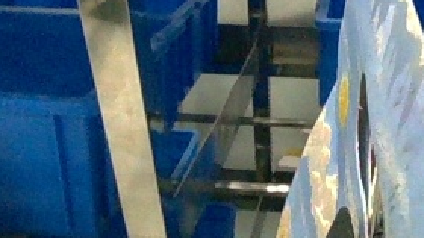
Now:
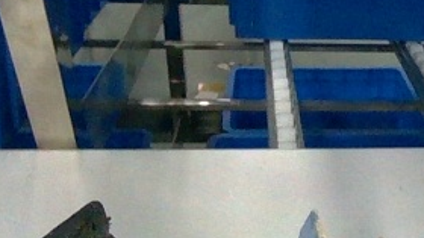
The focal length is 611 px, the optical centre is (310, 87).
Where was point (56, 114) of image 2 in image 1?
[150, 217]
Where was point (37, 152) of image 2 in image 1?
out of view
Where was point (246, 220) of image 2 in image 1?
out of view
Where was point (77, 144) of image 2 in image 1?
out of view
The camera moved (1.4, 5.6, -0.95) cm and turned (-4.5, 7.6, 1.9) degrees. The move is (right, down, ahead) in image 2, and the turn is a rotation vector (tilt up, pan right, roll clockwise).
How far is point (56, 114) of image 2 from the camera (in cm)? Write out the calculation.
Same point in image 1: (150, 217)
Lens distortion: small
Without the rotation = (150, 217) rotated by (4.5, -7.6, -1.9) degrees = (67, 179)
Shift in y = 179 - 114 = 65 px
Pixels from centre = 179 - 87 = 92 px
Depth = (focal length × move down - pixels from centre × move ahead) / shift = (611 × 5.6 - 92 × (-0.95)) / 65 = (3421.6 - (-87.4)) / 65 = 3509 / 65 = 54.0 cm
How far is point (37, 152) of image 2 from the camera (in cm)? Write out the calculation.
Same point in image 1: out of view, so can't triangulate
Depth by eye ≈ 55.1 cm
